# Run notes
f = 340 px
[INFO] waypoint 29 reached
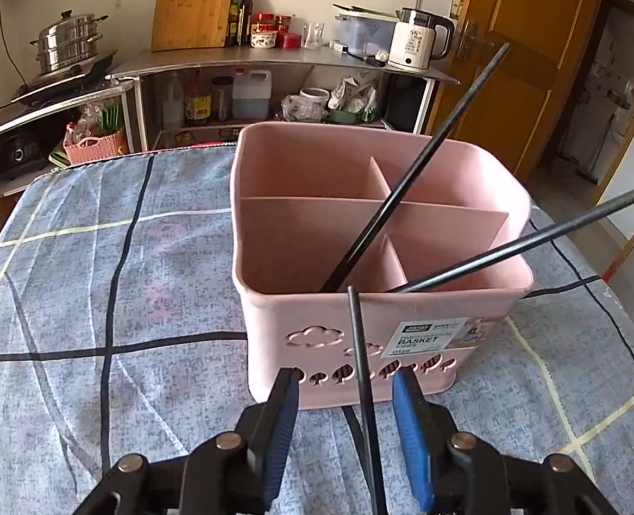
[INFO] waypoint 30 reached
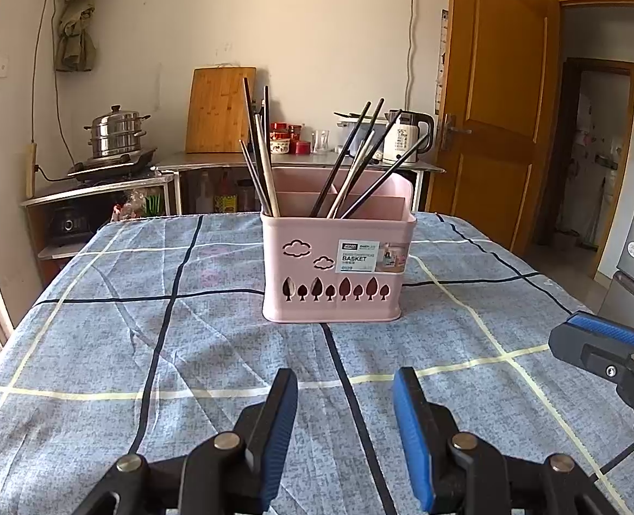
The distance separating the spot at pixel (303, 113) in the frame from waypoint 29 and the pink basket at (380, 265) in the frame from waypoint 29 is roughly 130.7cm.
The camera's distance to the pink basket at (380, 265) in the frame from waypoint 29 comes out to 17.2cm.
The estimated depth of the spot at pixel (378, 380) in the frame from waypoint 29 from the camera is 19.4cm.
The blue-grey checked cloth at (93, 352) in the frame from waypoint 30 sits 26.3cm from the camera.
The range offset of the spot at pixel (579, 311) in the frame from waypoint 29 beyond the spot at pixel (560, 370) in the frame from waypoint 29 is 5.7cm.
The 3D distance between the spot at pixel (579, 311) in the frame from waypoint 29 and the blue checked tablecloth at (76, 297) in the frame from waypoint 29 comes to 49.8cm.
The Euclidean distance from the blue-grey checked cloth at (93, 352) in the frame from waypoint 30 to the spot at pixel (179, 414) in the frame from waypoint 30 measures 12.8cm.
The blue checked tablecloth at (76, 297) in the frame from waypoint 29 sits 23.1cm from the camera.
